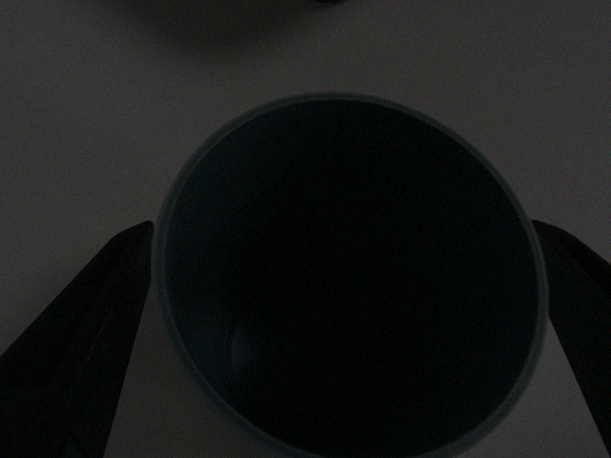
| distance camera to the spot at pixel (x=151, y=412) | 7 inches |
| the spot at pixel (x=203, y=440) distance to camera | 7 inches |
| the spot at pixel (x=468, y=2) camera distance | 11 inches |
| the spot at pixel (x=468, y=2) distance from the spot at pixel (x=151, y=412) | 10 inches |
